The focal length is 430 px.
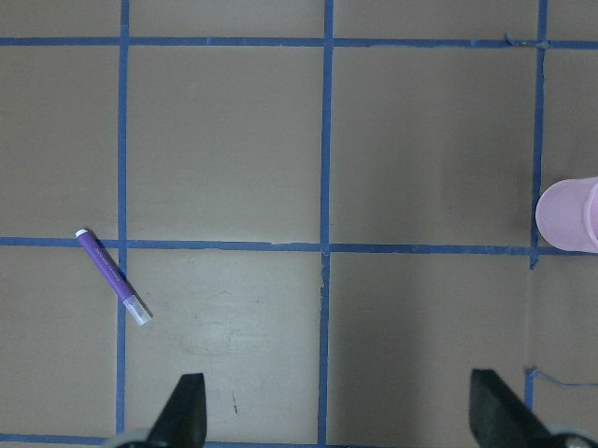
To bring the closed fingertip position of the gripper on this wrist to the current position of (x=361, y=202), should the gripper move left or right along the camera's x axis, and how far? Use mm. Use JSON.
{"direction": "right", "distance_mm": 58}

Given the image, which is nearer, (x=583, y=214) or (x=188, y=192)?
(x=583, y=214)

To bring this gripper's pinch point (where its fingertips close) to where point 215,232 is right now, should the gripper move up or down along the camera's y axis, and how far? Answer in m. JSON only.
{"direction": "up", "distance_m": 0.049}

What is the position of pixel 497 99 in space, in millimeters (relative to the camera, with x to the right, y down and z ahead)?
(227, -147, 502)

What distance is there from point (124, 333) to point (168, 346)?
0.06m

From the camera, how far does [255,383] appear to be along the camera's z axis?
1.697 ft

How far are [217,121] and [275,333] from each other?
0.26m

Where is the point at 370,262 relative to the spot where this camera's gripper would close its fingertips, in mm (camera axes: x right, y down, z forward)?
(69, -14, 350)

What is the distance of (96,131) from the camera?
1.695 ft

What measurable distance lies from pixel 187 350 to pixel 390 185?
12.24 inches

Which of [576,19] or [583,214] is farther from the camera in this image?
[576,19]

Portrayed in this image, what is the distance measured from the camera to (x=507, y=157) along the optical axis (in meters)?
0.50

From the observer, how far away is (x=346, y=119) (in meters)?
0.51

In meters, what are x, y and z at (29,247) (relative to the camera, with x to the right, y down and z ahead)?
(-0.328, 0.027, 0.522)

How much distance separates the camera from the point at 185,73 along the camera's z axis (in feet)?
1.68

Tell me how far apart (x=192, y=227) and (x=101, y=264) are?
11.7 centimetres

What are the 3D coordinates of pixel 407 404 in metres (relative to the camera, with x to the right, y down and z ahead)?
(0.126, 0.212, 0.512)

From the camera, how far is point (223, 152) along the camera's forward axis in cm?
51.2

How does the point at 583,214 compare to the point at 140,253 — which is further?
the point at 140,253

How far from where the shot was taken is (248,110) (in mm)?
511

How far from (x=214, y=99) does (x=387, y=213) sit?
0.800ft

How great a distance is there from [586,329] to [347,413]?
296mm

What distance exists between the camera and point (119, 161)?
517mm

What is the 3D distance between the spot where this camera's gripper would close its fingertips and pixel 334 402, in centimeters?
38.7

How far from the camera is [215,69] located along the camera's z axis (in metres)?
0.51
